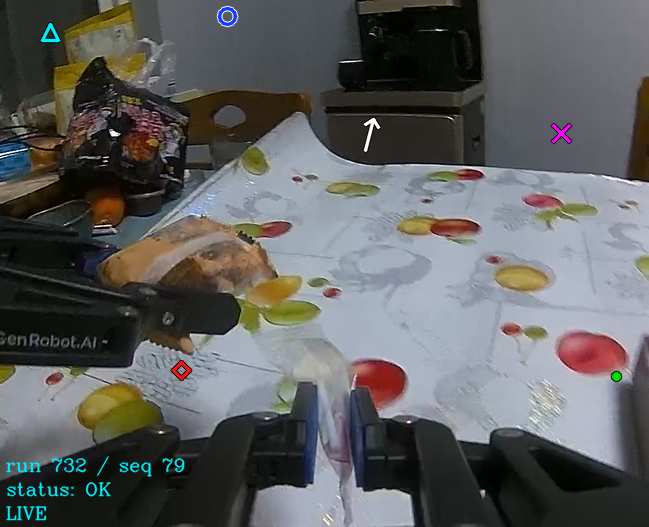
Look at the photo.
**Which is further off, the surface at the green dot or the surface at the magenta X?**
the surface at the magenta X

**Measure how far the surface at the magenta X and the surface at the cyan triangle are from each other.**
~1.63 meters

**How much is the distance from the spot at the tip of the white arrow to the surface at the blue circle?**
~0.62 meters

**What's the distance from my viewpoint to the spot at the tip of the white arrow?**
~1.26 meters

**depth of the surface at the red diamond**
~0.37 meters

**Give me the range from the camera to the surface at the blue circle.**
~1.40 meters

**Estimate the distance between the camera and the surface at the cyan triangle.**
~1.16 meters

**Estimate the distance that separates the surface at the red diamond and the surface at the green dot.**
~0.34 meters

